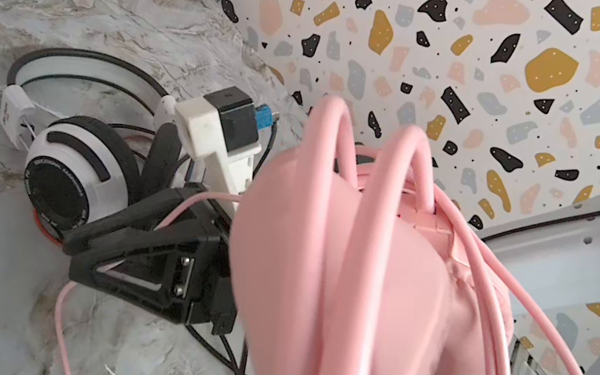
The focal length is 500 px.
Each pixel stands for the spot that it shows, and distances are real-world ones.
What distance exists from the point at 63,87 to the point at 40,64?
3.2 cm

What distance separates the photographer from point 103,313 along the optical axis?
1.467 feet

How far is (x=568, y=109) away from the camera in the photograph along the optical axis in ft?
2.278

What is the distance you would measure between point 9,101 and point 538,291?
1.511 feet

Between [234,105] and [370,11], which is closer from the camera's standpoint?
[234,105]

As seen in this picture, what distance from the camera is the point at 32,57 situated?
508 millimetres

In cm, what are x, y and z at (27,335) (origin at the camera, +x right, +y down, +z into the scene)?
(-21.6, 10.9, 40.2)

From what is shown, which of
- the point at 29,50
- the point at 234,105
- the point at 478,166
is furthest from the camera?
the point at 478,166

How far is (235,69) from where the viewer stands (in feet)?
2.506

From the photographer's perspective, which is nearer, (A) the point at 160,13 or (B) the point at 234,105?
(B) the point at 234,105

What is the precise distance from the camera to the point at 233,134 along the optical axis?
1.145ft

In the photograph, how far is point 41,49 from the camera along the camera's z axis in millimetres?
518

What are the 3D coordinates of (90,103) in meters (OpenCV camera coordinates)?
(-0.237, -0.089, 0.566)

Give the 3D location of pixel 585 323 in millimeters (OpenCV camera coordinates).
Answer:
(445, 197, 773)

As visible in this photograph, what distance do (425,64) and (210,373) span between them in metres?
0.531

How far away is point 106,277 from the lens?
0.321 metres

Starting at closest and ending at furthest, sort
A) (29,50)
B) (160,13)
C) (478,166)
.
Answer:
(29,50) → (160,13) → (478,166)

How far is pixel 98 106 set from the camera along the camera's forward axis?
1.869 ft

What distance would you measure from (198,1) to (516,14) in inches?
19.19

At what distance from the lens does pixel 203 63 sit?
2.386 feet

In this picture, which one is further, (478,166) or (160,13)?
(478,166)

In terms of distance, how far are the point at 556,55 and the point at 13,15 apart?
69.3cm

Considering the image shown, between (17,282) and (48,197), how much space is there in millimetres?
69
